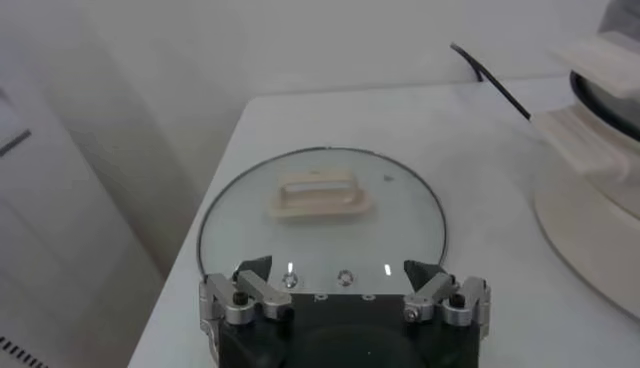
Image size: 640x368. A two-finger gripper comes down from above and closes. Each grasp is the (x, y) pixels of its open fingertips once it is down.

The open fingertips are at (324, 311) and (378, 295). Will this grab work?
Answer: No

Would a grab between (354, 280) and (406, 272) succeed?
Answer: No

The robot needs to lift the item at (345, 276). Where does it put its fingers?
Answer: [[325, 278], [365, 277]]

